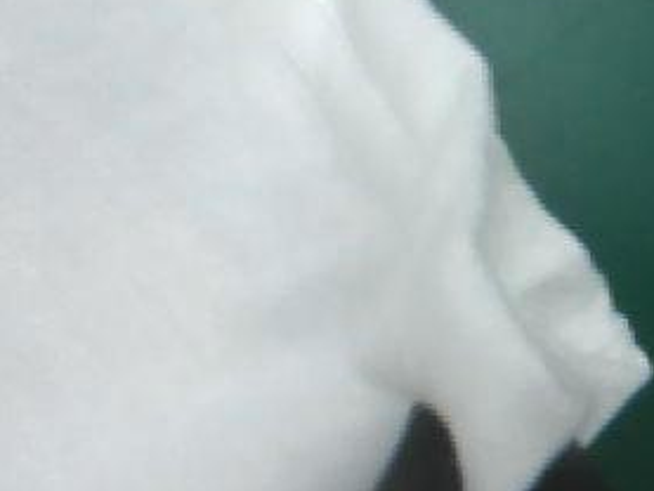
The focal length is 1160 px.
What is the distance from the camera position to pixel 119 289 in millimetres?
136

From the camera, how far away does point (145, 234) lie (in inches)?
5.35

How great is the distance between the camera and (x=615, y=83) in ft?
0.471

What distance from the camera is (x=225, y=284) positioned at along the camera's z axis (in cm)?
13.4

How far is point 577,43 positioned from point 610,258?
28 mm

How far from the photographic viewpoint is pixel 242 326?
5.26 inches

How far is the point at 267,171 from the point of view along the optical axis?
5.31 inches

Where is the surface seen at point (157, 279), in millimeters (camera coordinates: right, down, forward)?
(-19, 4, 135)

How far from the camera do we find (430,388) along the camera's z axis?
122mm

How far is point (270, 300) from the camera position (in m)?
0.134

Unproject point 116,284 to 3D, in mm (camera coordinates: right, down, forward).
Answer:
(-23, 4, 136)

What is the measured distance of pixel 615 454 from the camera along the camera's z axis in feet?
0.510

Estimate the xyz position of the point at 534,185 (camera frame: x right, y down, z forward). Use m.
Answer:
(0.026, -0.008, 0.145)
